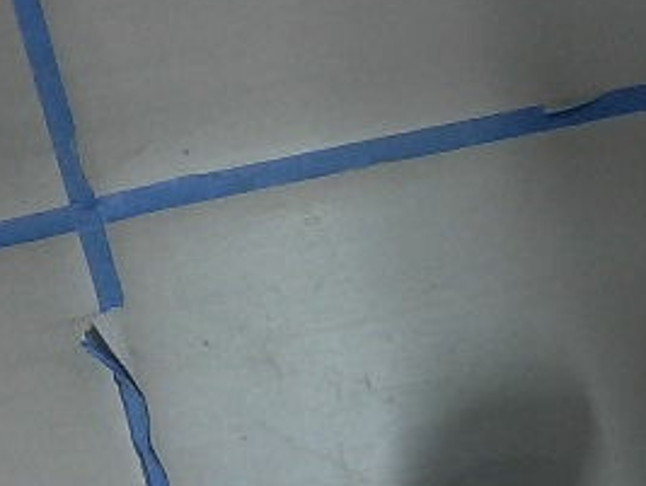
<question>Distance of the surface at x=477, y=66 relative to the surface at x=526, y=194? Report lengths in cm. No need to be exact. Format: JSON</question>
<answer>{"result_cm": 5}</answer>
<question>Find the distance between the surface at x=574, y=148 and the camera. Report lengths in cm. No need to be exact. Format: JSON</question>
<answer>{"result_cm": 37}</answer>
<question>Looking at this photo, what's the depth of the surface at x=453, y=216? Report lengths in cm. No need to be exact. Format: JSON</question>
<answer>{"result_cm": 38}</answer>
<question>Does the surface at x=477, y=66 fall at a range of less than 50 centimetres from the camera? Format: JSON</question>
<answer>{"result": true}</answer>
